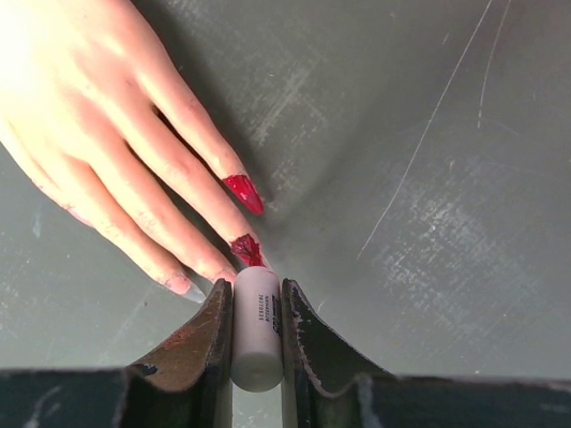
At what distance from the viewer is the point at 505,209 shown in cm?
17.3

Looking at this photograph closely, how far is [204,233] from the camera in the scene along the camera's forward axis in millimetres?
190

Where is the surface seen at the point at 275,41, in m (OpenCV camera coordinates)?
(-0.004, -0.068, 0.169)

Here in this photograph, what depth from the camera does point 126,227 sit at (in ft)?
0.572

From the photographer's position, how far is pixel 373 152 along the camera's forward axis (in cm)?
17.5

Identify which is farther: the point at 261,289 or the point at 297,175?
the point at 297,175

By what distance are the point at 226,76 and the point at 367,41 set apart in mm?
58

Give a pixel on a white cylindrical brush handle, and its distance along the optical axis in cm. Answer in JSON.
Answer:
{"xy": [256, 341], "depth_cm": 11.2}

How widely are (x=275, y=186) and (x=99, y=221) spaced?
7.6 cm

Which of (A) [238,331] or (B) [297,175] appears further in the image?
(B) [297,175]

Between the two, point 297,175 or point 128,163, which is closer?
point 128,163

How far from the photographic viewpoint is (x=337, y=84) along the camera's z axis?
0.170 meters

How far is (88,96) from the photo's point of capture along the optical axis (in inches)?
5.84

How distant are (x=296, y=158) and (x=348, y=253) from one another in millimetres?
48

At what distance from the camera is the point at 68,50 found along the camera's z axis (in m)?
0.143

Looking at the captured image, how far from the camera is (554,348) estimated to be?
0.606ft

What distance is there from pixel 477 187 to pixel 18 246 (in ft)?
0.736

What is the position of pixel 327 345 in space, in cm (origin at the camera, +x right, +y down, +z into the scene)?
(0.9, 2.8, 8.9)
